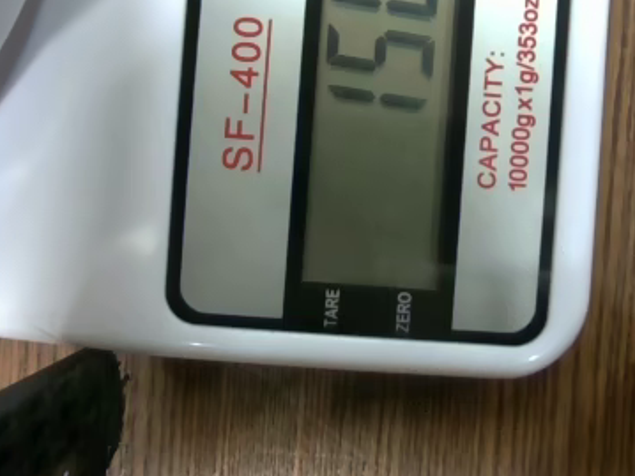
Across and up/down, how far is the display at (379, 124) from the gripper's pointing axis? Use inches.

Shift 0.1 in to the left and 1.7 in up.

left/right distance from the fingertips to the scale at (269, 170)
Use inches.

Should be 0.7 in to the left.

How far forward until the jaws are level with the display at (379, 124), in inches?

0.3 in more.

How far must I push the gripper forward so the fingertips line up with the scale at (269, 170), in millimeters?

Looks like 5 mm.

